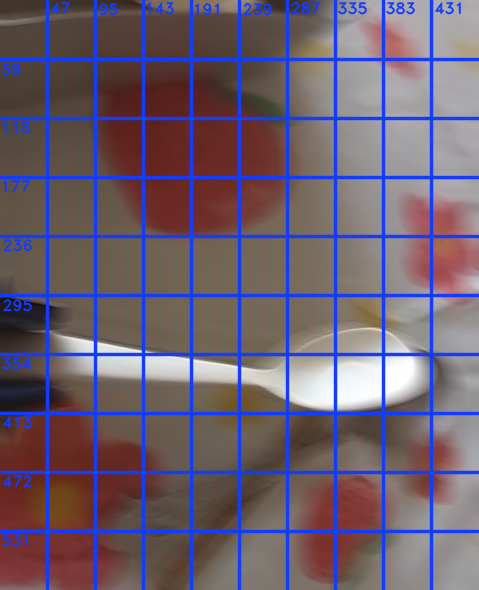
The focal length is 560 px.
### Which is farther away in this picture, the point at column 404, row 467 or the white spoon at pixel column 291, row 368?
the point at column 404, row 467

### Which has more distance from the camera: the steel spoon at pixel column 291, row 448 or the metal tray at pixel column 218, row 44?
the steel spoon

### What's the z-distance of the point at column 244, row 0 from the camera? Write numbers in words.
nineteen centimetres

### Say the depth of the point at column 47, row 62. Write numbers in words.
fifteen centimetres

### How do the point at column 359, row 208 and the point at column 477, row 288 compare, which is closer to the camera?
the point at column 359, row 208

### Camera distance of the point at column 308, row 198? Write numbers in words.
twenty-three centimetres

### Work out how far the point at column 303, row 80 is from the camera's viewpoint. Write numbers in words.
twenty-three centimetres

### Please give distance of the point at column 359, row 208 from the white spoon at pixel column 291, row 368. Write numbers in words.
ten centimetres

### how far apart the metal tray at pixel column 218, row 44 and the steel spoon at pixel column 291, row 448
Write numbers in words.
fifteen centimetres

